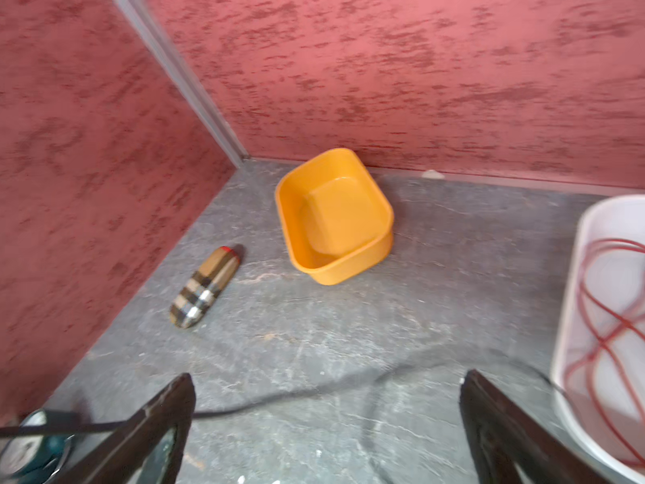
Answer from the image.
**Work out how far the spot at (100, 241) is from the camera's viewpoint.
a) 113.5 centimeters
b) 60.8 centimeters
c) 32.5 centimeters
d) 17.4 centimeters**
b)

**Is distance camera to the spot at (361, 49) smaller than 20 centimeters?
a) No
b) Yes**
a)

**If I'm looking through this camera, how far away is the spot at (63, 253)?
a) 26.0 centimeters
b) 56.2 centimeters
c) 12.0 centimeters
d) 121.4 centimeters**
b)

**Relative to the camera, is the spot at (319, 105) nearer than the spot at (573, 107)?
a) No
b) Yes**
a)

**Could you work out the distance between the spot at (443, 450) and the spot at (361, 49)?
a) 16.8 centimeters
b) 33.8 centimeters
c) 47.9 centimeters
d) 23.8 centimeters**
c)

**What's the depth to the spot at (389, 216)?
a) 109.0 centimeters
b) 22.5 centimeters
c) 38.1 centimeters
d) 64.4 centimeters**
c)

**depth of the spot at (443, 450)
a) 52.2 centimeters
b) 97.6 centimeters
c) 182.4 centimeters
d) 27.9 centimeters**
d)

